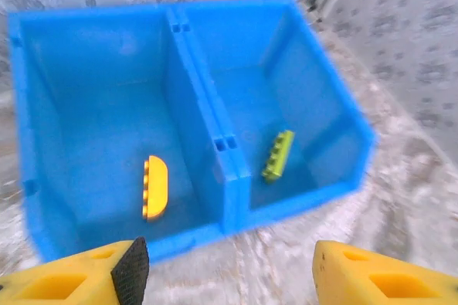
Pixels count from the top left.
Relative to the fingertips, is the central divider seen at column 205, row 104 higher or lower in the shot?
higher
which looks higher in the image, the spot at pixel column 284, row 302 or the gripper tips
the gripper tips
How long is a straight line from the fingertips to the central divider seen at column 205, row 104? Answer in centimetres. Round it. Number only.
19
